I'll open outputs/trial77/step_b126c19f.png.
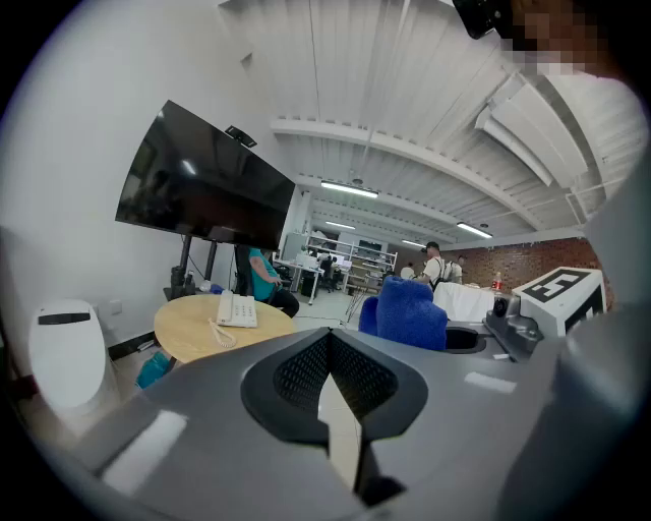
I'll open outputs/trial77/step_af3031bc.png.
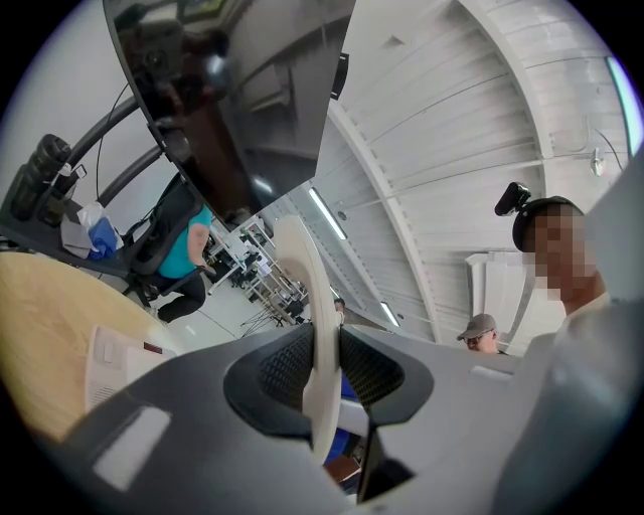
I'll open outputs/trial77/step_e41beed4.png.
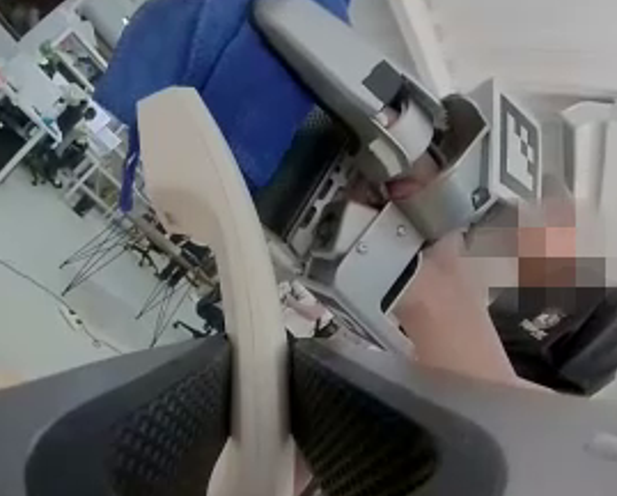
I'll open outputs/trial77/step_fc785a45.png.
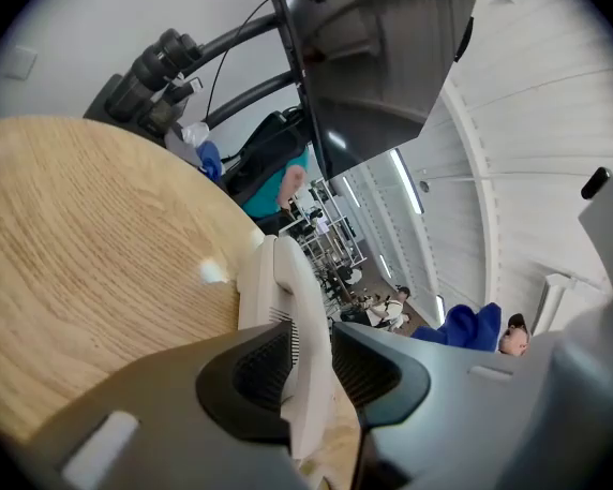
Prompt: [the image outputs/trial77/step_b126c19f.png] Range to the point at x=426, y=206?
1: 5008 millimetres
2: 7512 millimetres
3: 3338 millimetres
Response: 3

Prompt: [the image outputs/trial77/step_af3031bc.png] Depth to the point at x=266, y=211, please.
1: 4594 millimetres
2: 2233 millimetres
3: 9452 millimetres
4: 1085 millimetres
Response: 1

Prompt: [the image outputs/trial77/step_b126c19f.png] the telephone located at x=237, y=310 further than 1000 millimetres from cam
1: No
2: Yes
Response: 1

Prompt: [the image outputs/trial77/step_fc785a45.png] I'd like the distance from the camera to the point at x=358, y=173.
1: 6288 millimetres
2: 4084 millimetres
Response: 2

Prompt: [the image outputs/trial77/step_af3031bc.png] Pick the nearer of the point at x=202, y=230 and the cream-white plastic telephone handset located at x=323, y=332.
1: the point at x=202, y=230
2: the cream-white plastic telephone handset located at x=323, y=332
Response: 2

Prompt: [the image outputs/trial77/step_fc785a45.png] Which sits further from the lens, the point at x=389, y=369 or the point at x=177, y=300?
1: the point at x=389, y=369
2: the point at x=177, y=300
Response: 2

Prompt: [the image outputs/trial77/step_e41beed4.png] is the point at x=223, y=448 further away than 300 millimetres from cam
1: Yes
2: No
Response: 2

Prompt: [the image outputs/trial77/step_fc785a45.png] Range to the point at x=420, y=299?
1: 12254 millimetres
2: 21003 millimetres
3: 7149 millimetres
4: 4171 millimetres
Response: 4

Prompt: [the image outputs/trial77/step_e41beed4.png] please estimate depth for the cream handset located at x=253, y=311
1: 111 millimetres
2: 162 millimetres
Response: 1

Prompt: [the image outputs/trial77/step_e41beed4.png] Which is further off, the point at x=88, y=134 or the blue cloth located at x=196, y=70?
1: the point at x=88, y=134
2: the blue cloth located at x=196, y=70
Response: 1

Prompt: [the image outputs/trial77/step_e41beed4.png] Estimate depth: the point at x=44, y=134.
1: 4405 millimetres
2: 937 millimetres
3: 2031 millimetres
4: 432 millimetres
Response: 3

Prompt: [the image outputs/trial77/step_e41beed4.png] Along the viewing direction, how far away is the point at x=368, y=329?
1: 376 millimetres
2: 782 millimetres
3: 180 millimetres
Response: 3

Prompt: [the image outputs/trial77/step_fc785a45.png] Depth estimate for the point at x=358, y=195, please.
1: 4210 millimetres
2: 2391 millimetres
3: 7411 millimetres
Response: 1

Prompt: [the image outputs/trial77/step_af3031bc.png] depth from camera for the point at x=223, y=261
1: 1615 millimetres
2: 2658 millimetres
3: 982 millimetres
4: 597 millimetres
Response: 2

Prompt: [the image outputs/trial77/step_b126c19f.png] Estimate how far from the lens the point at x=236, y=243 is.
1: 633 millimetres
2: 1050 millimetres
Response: 2

